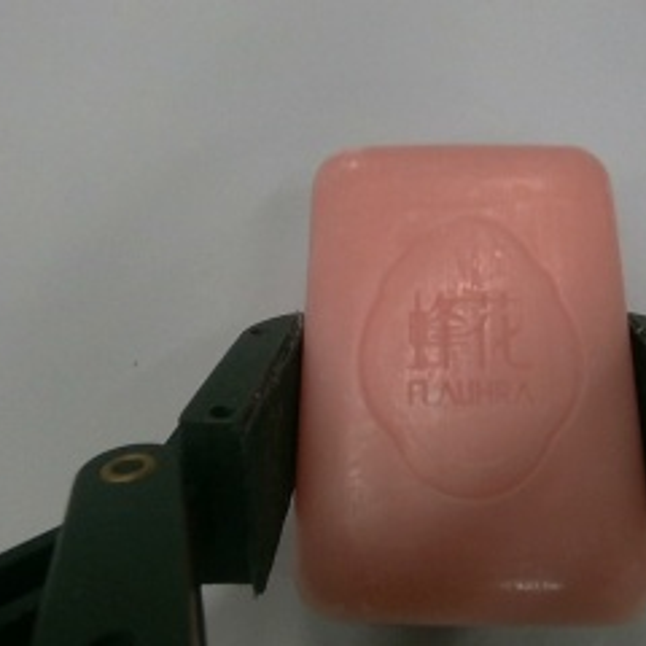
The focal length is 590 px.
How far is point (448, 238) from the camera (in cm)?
8.5
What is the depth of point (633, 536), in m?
0.077
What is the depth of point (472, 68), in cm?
13.6
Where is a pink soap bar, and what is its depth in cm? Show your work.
Location: (472, 493)
Opposite edges: (305, 384), (631, 384)
Apparent span = 631 − 305 = 326 px
Actual span ≈ 4.6 cm
Distance from the camera = focal length × actual span / apparent span = 590 × 4.6 / 326 = 8.3 cm
